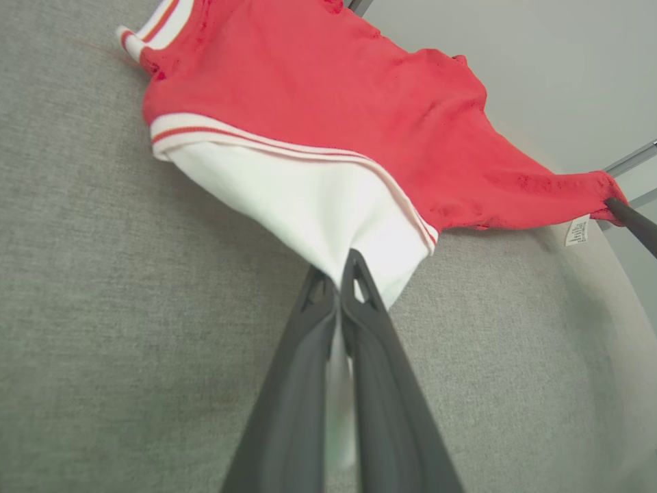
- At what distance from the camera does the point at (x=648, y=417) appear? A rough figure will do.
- 13 inches
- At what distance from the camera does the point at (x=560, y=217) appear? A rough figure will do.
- 12 inches
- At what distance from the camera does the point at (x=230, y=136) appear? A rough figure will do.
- 6 inches
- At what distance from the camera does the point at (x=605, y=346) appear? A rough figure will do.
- 13 inches
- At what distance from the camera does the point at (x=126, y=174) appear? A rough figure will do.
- 6 inches
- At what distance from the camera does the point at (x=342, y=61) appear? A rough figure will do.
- 11 inches
